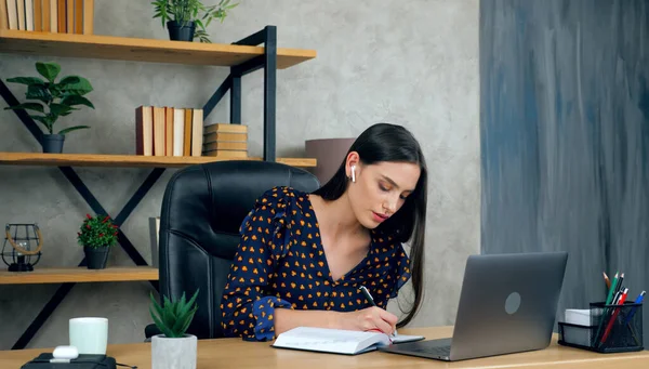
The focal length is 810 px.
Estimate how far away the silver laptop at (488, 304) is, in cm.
147.1
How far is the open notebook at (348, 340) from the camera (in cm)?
151.2
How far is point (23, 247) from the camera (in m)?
2.982
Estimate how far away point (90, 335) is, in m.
1.368
